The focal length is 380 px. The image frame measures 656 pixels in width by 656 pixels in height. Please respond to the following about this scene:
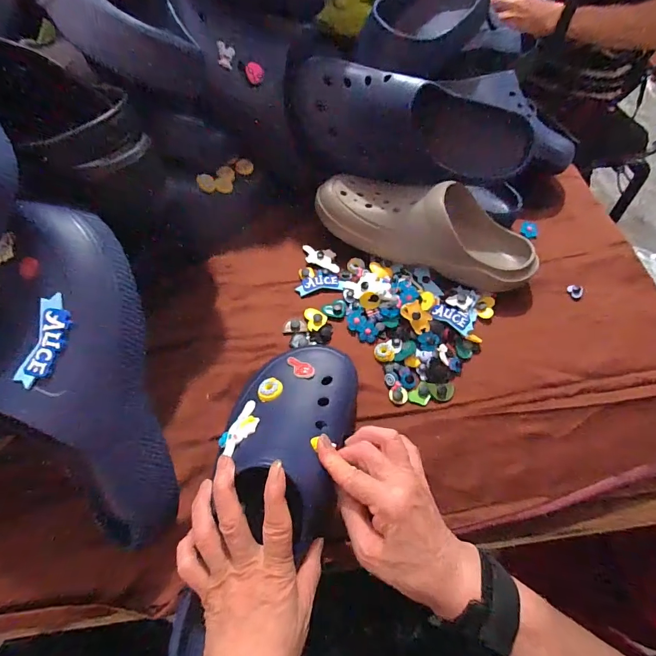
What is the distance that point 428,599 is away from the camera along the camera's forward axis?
27.1cm

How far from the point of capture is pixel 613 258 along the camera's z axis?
53.4cm

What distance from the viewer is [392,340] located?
1.523 feet

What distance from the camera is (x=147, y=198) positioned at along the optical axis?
430 millimetres

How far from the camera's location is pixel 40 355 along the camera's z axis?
0.260 m

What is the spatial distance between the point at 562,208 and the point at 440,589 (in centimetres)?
57.6

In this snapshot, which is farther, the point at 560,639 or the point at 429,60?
the point at 429,60

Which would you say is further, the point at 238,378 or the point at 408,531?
the point at 238,378

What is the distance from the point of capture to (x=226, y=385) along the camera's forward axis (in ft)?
1.395

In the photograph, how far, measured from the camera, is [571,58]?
2.555ft

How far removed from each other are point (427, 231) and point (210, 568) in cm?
40.0

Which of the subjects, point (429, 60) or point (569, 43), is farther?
point (569, 43)

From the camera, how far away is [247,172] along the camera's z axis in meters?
0.499

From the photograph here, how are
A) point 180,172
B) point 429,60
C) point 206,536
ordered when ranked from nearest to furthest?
1. point 206,536
2. point 180,172
3. point 429,60

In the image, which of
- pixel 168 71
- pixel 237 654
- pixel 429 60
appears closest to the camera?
pixel 237 654

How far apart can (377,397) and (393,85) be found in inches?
13.88

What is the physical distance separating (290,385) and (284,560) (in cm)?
14.7

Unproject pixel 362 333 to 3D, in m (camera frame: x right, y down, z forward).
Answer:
(0.042, 0.007, 0.466)

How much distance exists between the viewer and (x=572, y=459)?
407mm

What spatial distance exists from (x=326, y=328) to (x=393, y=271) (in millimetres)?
128

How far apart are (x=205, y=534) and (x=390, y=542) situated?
5.56 inches

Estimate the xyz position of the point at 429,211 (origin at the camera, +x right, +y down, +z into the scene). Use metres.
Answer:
(0.119, -0.136, 0.448)

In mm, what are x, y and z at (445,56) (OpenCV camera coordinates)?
(157, -363, 513)
